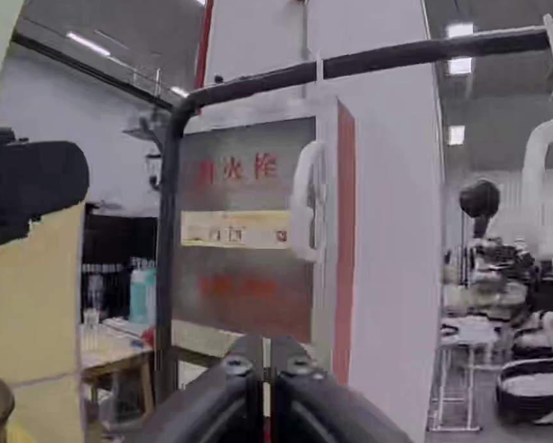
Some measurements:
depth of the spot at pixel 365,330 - 1.2 meters
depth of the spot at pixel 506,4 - 3.7 meters
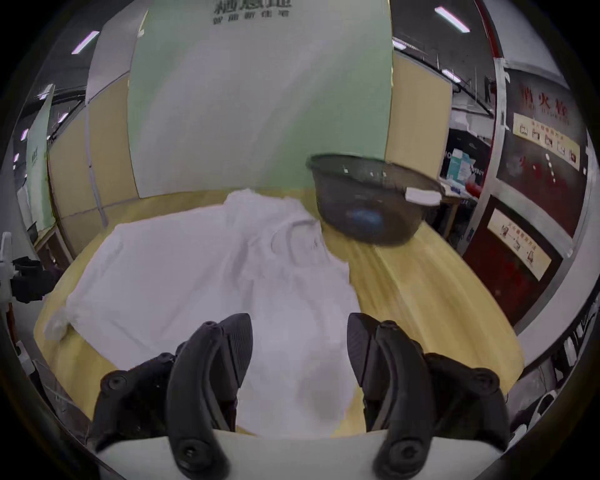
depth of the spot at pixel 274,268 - 0.3 meters
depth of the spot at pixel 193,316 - 0.2 meters
